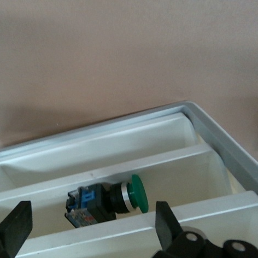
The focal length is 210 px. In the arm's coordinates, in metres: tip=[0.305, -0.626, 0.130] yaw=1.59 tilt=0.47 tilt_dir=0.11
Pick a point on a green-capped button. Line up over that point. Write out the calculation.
Green-capped button: at (107, 199)
Going straight down, the gripper lands at: (94, 134)
Offset right in the picture ≈ 0.012 m
Offset up in the picture ≈ -0.020 m
Picture right, in the arm's axes = (cos(yaw), sin(yaw)) = (cos(1.59), sin(1.59)) = (-0.019, 1.000)
Picture up, in the arm's axes = (-sin(yaw), cos(yaw)) = (-1.000, -0.019)
Move = offset right × picture right + offset up × picture up = 0.012 × (-0.019, 1.000) + (-0.020) × (-1.000, -0.019) = (0.020, 0.012) m
New position = tip + move = (0.305, -0.626) + (0.020, 0.012) = (0.325, -0.614) m
Distance to move = √(0.020² + 0.012²) = 0.023 m
Lined up already (within 0.02 m)? 0.023 ≥ 0.02, so no
